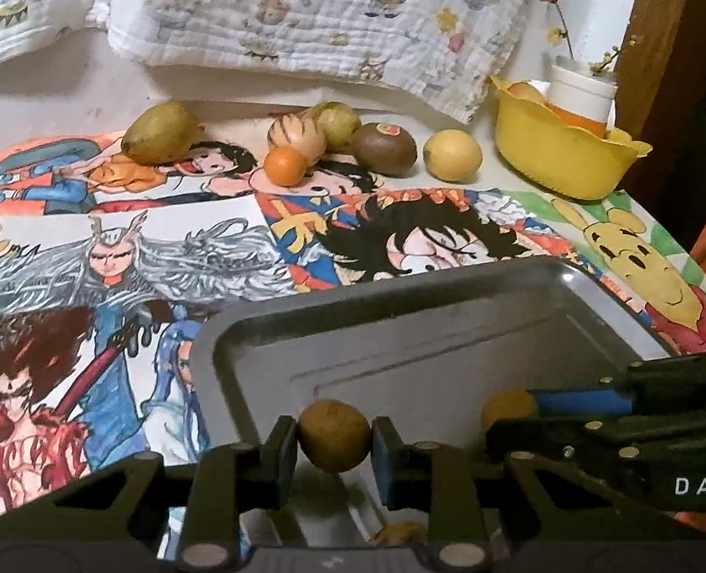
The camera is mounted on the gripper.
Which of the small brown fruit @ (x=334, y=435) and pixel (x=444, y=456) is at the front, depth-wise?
Checking the small brown fruit @ (x=334, y=435) against pixel (x=444, y=456), the one with less depth is pixel (x=444, y=456).
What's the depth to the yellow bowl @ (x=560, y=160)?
The camera is separated from the yellow bowl @ (x=560, y=160) by 442 mm.
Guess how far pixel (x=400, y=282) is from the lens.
In this image, the depth of pixel (x=400, y=282) is roughly 266 mm.
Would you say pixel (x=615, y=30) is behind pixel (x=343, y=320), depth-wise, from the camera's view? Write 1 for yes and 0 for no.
1
